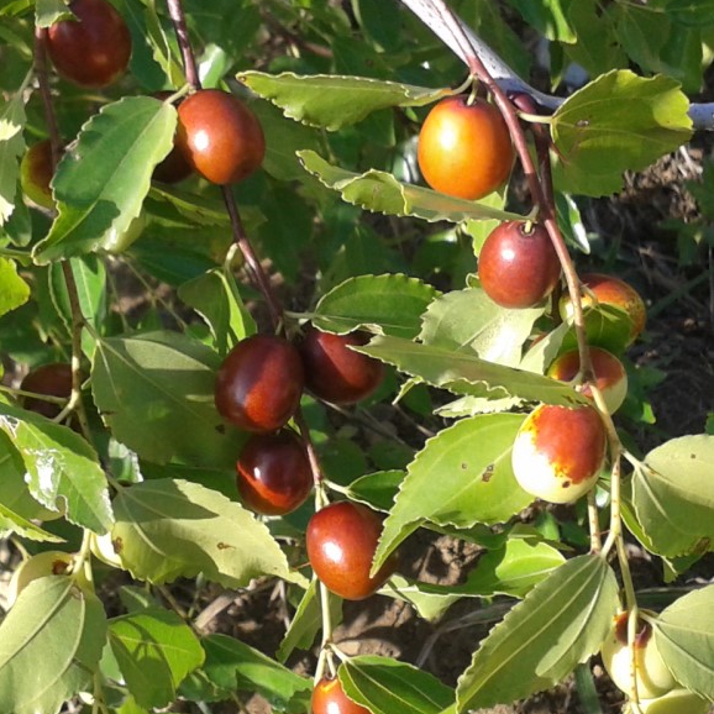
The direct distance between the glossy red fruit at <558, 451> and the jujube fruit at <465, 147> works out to 2.8 in.
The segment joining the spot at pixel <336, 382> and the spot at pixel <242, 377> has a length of 1.1 in.
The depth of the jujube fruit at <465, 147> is 16.4 in.
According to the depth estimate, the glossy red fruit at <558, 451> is 15.3 in from the camera.
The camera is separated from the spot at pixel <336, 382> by 17.9 in.
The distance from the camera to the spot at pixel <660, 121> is 16.1 in.
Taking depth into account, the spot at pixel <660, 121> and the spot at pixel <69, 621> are 6.5 in apart.
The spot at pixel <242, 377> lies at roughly 17.3 in from the camera.
